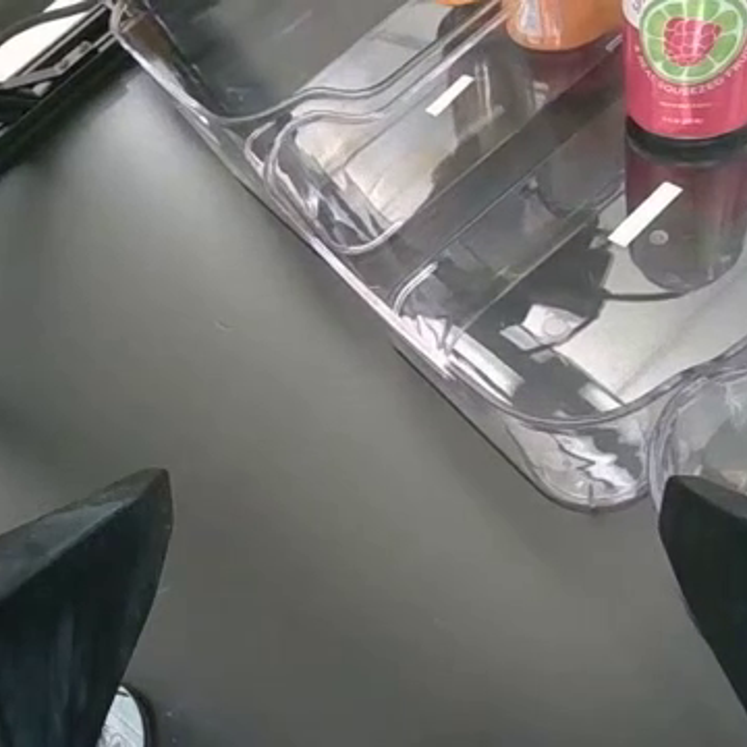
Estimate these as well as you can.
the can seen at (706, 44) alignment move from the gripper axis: Right 5.0in / up 3.4in
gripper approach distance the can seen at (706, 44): 7.6in
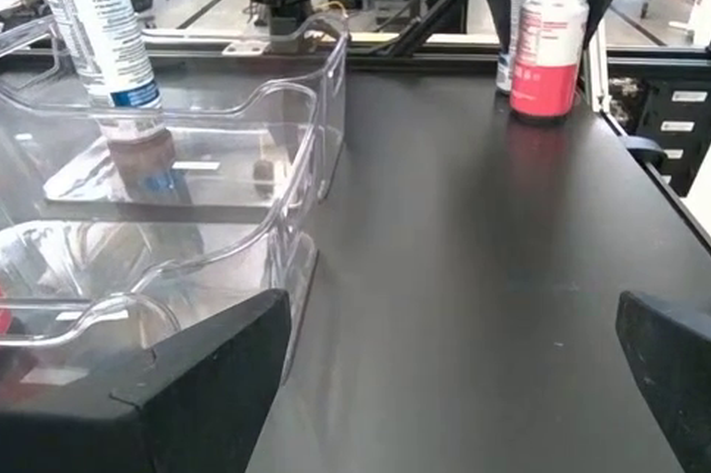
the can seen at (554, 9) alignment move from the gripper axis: Right 4.6in / up 3.9in
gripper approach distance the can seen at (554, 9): 15.5in
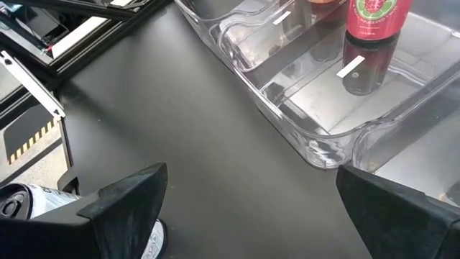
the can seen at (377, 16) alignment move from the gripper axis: Right 6.1in / up 3.3in
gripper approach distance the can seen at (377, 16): 7.6in
